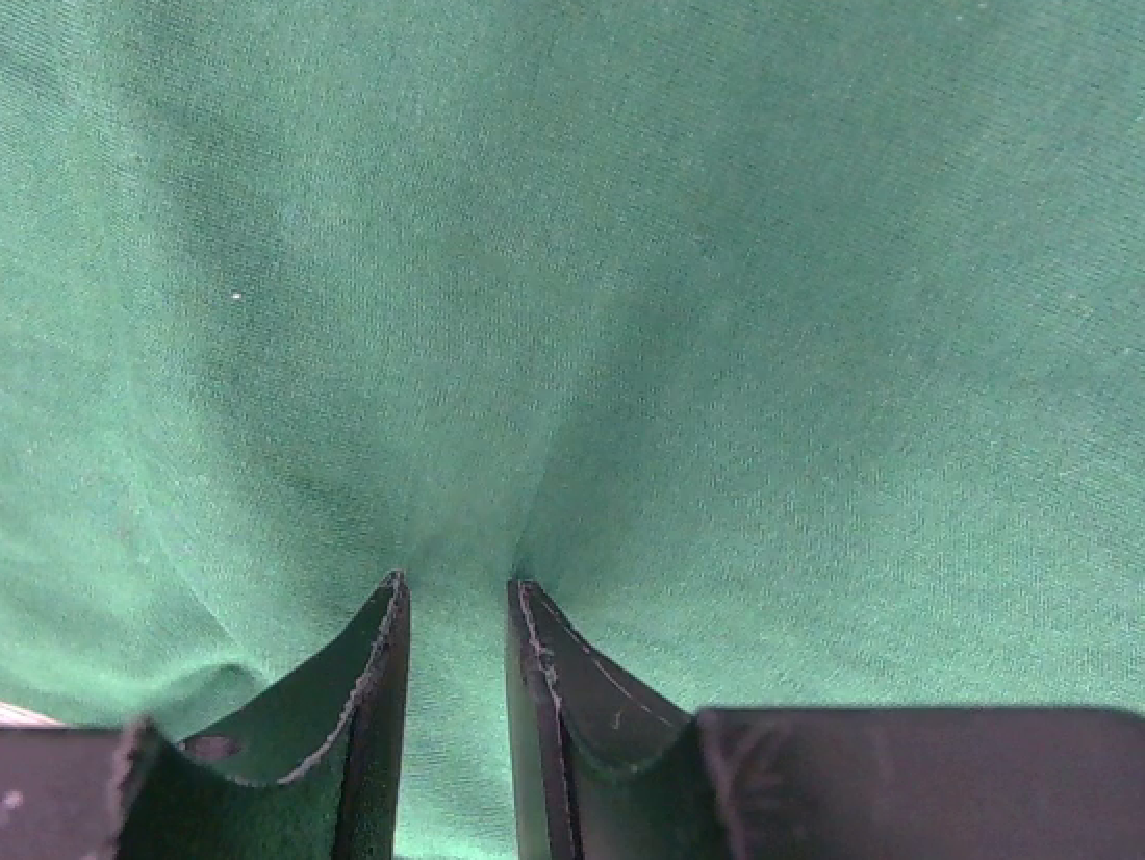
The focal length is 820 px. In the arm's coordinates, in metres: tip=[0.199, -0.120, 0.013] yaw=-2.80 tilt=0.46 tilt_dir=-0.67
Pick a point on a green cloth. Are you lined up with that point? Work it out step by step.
Green cloth: pixel (717, 313)
Spot straight below the gripper: (466, 584)
Offset right in the image ≈ 0.037 m
Offset up in the image ≈ 0.055 m
Image right, in the arm's axes = (cos(yaw), sin(yaw)) = (cos(-2.80), sin(-2.80)) = (-0.942, -0.335)
Image up, in the arm's axes = (-sin(yaw), cos(yaw)) = (0.335, -0.942)
Move = offset right · image right + offset up · image up = 0.037 · (-0.942, -0.335) + 0.055 · (0.335, -0.942) = (-0.016, -0.064) m
Target = tip + move = (0.199, -0.120) + (-0.016, -0.064) = (0.183, -0.184) m
Distance to move = √((-0.016)² + (-0.064)²) = 0.066 m
Lined up (within 0.02 m)? 0.066 ≥ 0.02, so no
